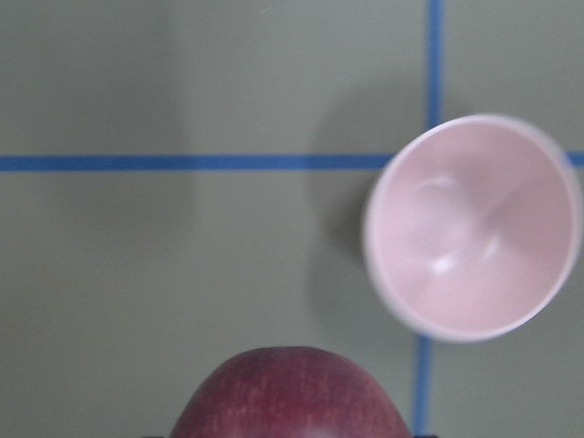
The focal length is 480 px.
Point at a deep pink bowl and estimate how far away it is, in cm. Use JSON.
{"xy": [472, 221], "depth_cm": 31.5}
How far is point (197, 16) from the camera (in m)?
0.31
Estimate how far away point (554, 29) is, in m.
0.32
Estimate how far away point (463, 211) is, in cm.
31.7
